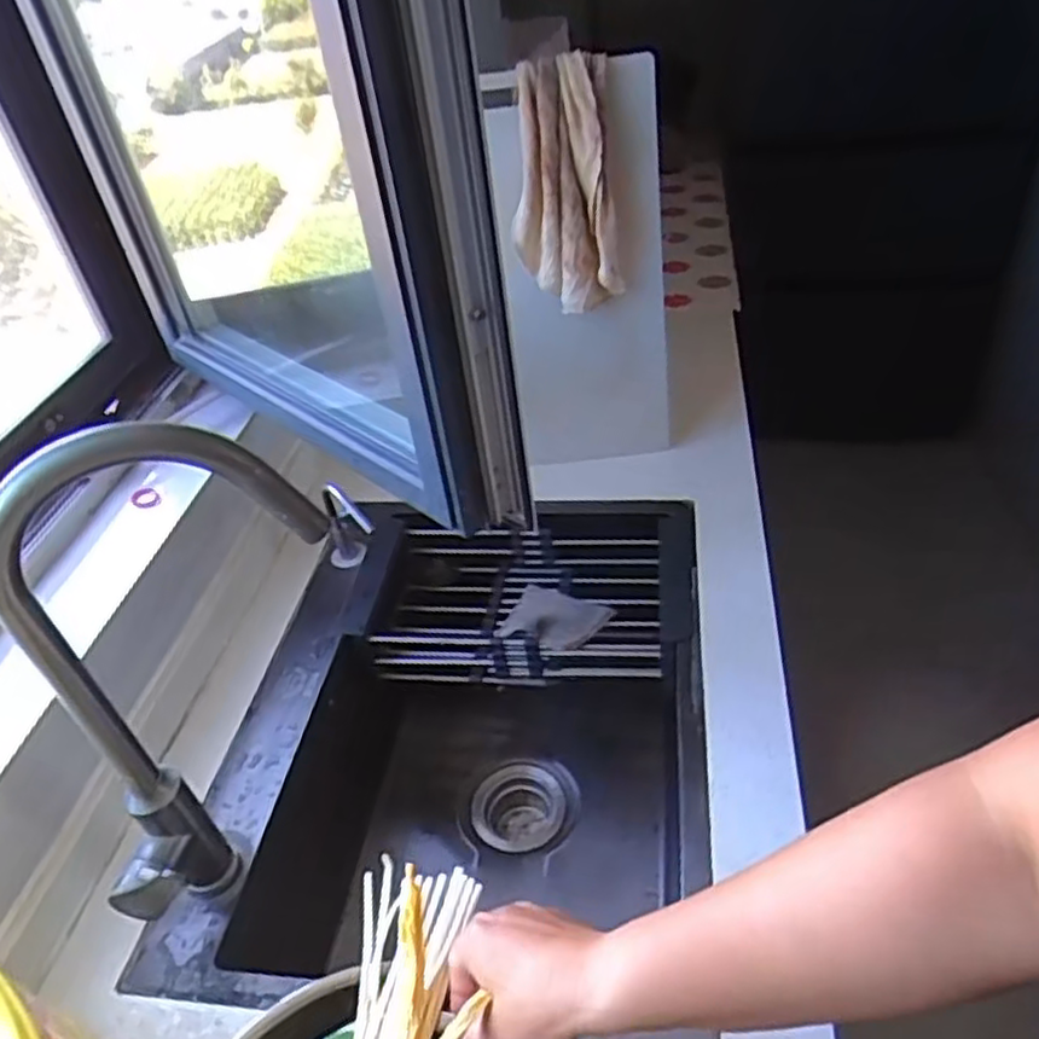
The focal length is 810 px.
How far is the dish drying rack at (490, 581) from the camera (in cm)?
96.2
